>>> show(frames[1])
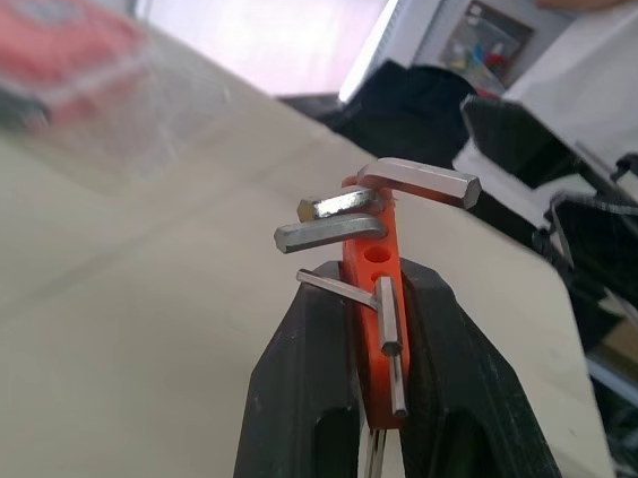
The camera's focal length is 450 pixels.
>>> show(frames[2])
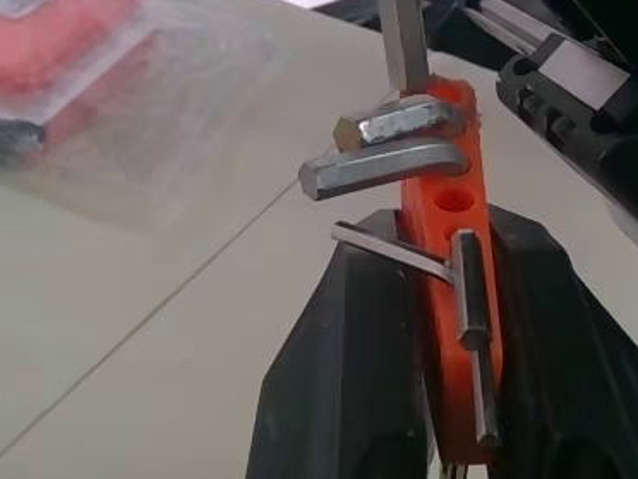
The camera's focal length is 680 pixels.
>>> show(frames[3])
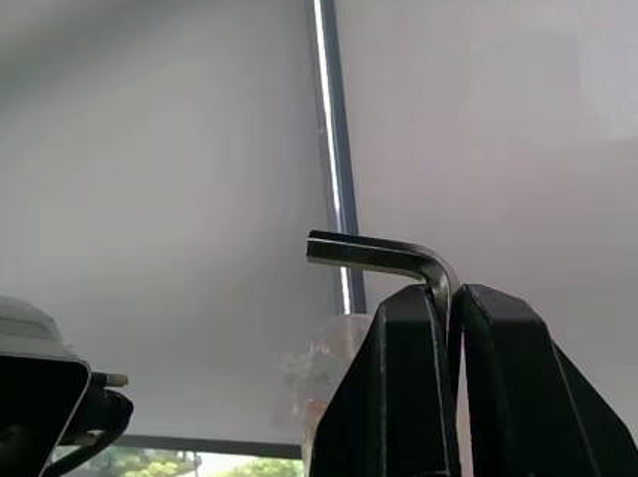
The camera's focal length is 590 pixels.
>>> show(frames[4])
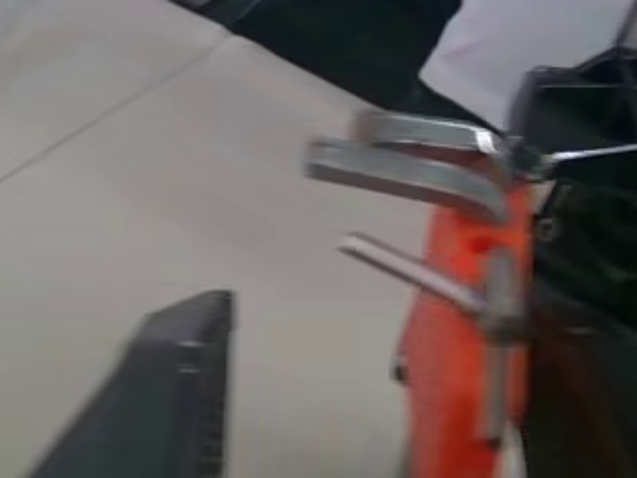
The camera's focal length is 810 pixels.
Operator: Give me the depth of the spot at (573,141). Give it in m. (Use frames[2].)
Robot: ~0.099 meters
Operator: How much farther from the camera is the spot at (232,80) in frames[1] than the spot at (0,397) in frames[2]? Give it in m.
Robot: 0.316 meters
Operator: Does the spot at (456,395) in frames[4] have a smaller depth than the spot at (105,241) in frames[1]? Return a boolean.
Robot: true
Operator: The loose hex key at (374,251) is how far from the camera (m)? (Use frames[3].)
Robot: ~0.102 meters
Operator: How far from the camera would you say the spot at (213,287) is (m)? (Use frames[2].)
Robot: ~0.363 meters
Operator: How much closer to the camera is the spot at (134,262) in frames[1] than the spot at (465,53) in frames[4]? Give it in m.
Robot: 0.498 meters
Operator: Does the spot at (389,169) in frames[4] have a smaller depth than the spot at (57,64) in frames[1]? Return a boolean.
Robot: true
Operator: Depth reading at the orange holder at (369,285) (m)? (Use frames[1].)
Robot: ~0.074 meters
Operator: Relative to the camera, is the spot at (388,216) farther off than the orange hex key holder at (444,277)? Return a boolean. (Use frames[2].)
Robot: true
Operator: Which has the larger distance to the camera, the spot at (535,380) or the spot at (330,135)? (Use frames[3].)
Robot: the spot at (330,135)
